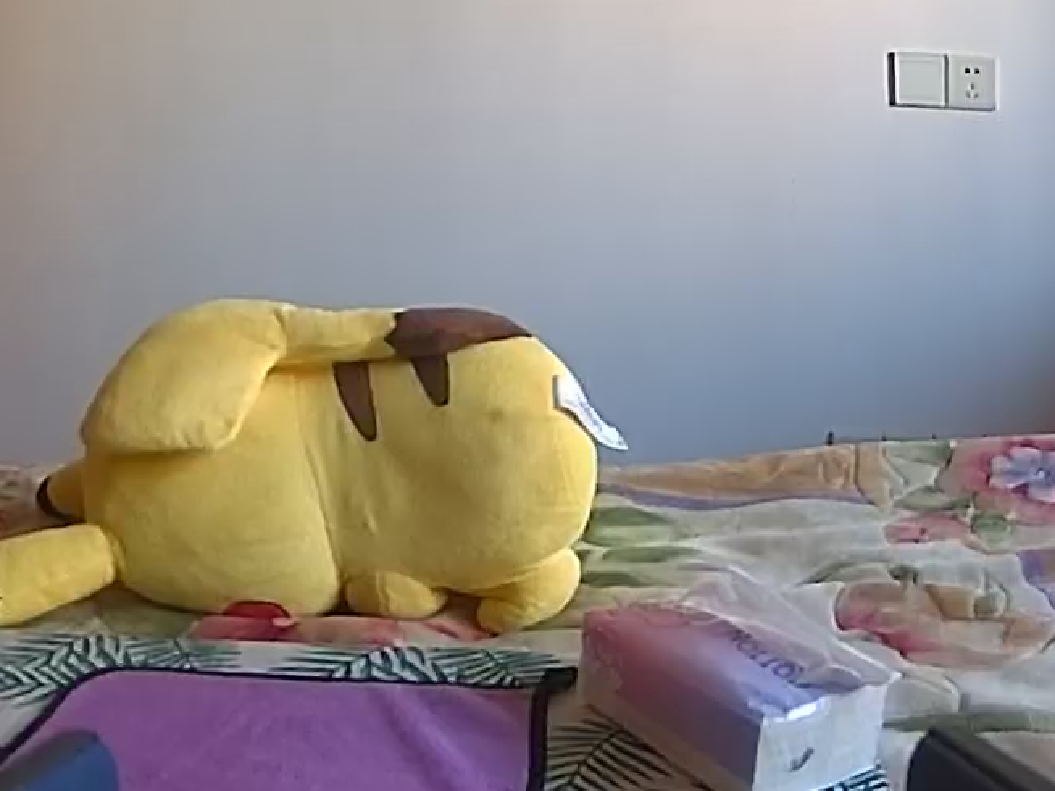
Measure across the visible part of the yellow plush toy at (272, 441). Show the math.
Physical size ≈ 21.1 cm
Edge pixels: (272, 302), (272, 601)
Size in pixels = 601 − 302 = 299 px
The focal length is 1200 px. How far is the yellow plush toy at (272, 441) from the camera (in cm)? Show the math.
Depth = focal length × physical size ÷ size in pixels = 1200 × 21.1 ÷ 299 = 84.7 cm
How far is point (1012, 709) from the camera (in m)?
0.654
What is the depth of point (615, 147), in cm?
172.1
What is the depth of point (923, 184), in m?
1.680
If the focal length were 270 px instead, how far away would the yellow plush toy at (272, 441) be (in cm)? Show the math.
Depth = focal length × physical size ÷ size in pixels = 270 × 21.1 ÷ 299 = 19.1 cm
